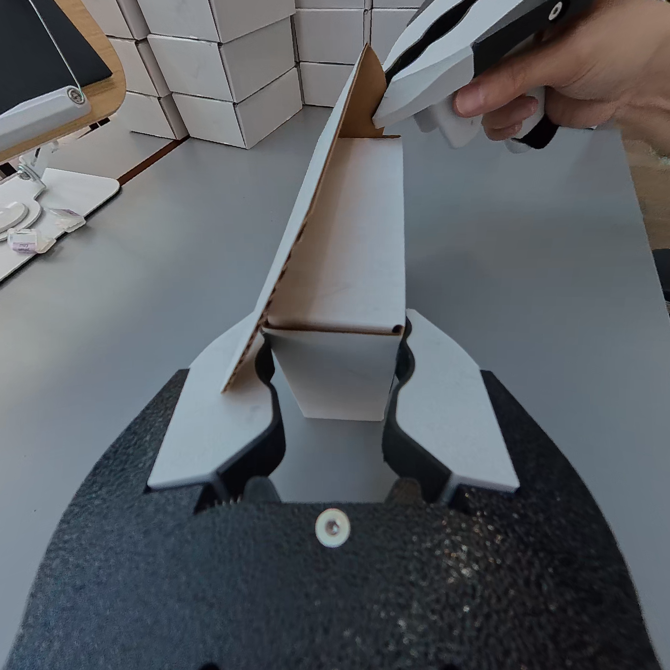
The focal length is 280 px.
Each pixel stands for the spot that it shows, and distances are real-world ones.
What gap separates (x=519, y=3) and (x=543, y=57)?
30 millimetres

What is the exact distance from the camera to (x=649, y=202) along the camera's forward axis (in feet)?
4.68

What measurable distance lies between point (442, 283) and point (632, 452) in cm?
16.3

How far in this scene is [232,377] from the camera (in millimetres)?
83

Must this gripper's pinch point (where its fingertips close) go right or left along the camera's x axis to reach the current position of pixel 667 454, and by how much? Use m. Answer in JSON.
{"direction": "right", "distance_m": 0.197}

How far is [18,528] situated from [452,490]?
242mm

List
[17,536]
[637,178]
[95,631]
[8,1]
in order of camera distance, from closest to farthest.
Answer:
1. [95,631]
2. [17,536]
3. [8,1]
4. [637,178]

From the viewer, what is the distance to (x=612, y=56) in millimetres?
150

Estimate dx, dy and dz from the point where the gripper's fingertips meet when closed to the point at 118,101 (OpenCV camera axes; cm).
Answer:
(-21.8, -22.6, 14.2)

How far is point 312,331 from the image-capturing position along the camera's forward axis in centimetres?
10.4

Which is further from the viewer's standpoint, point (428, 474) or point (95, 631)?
point (428, 474)

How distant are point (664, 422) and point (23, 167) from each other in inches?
25.64

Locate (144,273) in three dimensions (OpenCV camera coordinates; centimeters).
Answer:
(-18.4, -5.9, 27.2)

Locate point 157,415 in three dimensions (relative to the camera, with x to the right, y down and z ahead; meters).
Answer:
(-0.047, 0.021, 0.074)

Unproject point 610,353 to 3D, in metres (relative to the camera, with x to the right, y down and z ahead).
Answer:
(0.200, 0.014, 0.203)

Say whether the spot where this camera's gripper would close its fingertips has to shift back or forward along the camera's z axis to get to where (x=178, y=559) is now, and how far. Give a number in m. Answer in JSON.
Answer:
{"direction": "back", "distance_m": 0.098}

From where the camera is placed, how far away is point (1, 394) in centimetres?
20.7

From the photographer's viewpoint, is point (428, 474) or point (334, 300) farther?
point (334, 300)

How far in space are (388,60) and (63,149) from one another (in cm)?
52.6

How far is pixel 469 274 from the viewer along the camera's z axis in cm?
25.2

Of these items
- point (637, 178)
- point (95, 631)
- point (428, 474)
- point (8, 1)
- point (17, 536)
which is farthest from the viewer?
point (637, 178)

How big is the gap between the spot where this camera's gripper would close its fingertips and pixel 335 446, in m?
0.09

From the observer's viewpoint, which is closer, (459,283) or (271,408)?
(271,408)

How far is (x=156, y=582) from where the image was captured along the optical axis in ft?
0.14

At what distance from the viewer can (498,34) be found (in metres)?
0.13

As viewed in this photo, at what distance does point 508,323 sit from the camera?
0.22 meters

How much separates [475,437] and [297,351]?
71mm
